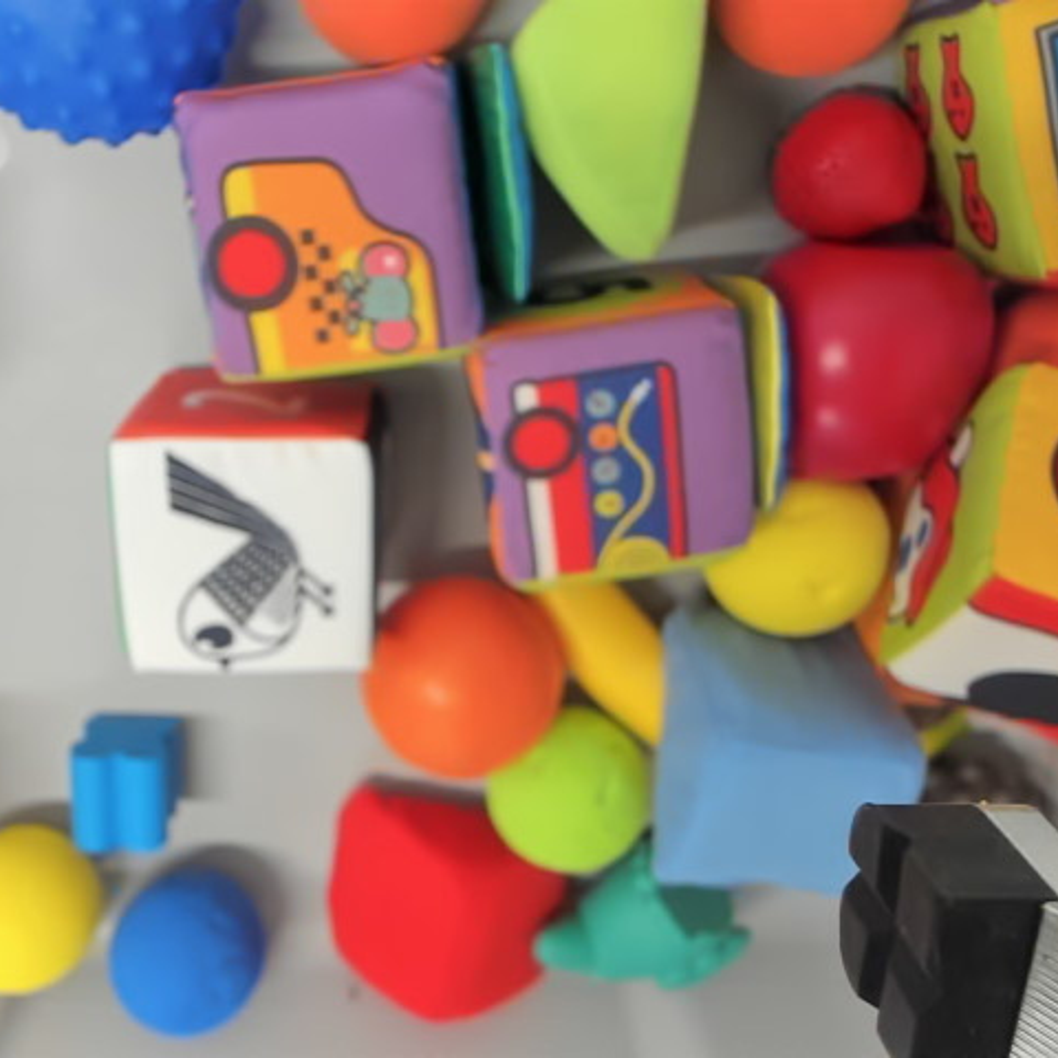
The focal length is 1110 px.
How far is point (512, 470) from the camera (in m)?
0.333
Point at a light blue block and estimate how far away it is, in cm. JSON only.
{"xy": [781, 750], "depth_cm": 35.2}
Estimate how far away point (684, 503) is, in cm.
33.6
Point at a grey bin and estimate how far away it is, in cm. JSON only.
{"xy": [29, 331], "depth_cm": 39.7}
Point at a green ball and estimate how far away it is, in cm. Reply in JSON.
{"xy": [571, 787], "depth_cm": 39.9}
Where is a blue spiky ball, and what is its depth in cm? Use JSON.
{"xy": [84, 56], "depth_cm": 30.2}
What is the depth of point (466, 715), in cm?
37.4
